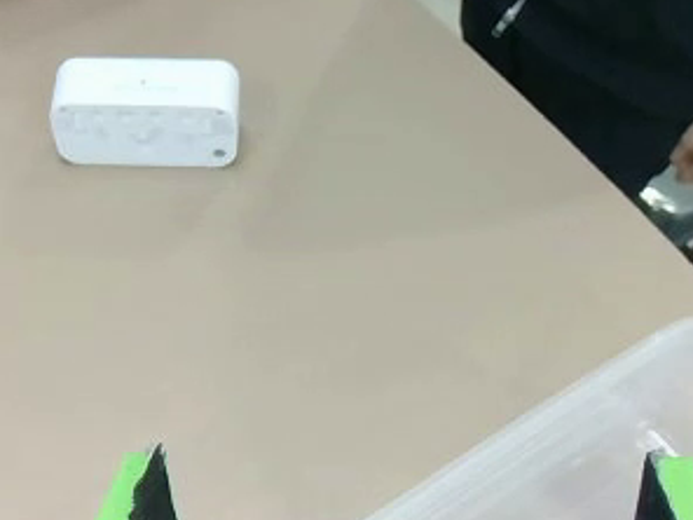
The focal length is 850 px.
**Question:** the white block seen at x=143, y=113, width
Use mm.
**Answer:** Something like 82 mm.

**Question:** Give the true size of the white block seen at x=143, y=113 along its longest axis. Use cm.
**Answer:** Looks like 13.7 cm.

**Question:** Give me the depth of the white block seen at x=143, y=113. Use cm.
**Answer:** About 58.1 cm from the camera.

